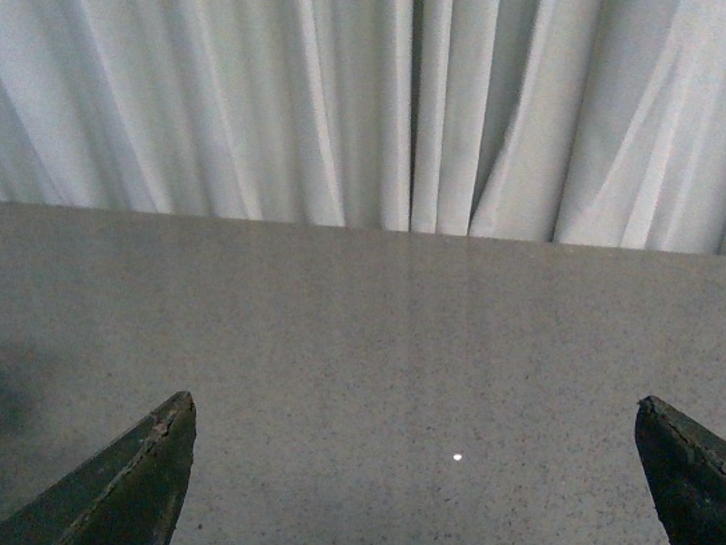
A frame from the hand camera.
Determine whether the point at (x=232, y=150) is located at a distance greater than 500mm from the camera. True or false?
true

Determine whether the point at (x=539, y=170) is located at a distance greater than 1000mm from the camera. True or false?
false

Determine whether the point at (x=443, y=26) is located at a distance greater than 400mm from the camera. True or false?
true

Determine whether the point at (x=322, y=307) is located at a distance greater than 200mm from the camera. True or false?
true

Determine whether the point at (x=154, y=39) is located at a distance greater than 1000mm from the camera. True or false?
false

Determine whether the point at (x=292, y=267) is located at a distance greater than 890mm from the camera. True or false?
false

